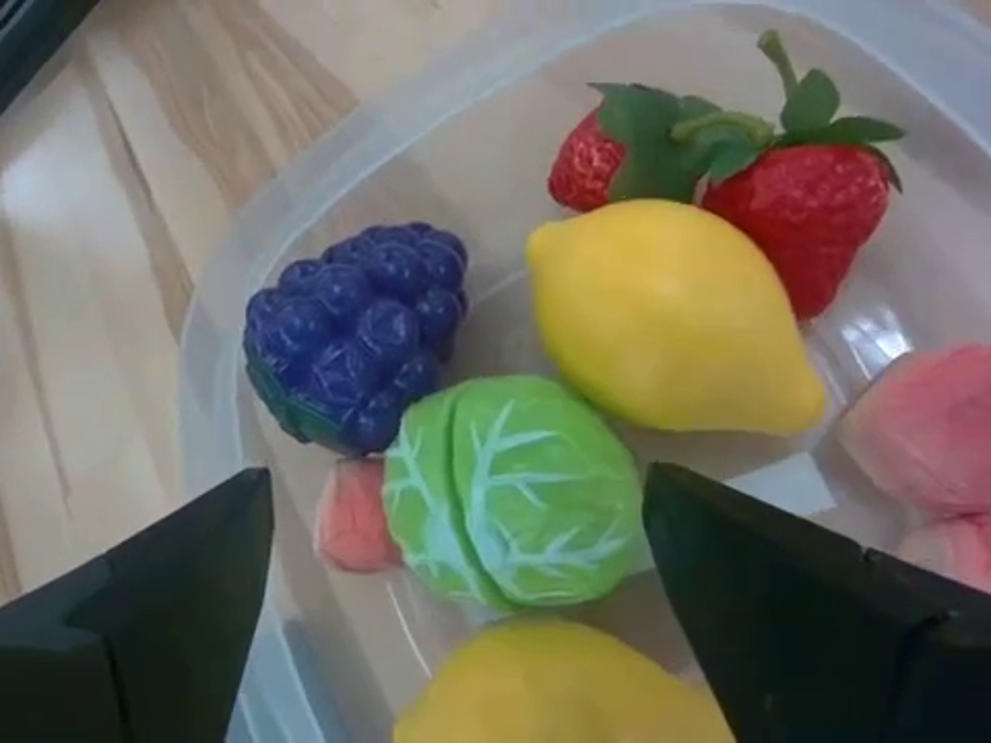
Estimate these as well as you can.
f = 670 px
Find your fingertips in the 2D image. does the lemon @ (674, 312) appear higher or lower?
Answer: Higher.
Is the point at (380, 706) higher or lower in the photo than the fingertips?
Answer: Lower.
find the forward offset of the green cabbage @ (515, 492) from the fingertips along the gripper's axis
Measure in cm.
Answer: 0.8 cm.
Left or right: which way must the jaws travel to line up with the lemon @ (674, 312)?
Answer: Right.
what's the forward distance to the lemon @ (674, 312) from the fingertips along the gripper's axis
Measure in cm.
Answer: 1.9 cm.
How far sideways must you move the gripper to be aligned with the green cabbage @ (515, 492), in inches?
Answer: Right 0.4 in.
